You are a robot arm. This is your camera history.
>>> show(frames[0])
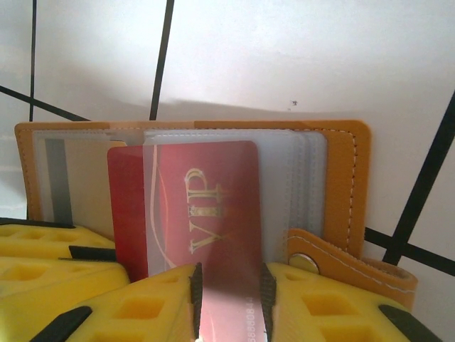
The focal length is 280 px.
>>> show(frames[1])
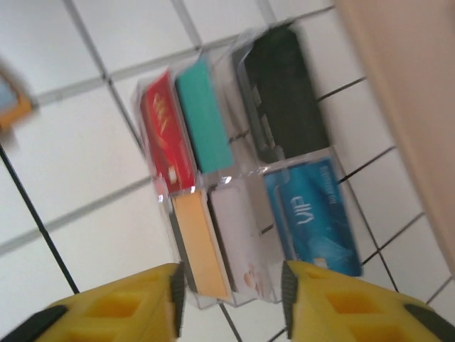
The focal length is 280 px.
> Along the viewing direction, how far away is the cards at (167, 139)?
9.0 inches.
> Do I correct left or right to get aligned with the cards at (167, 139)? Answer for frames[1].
Left.
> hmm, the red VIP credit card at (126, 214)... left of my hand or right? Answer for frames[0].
Left.
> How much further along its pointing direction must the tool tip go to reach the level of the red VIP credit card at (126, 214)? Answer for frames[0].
0.8 inches.
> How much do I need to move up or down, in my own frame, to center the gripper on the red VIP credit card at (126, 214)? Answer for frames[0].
0.4 inches up.
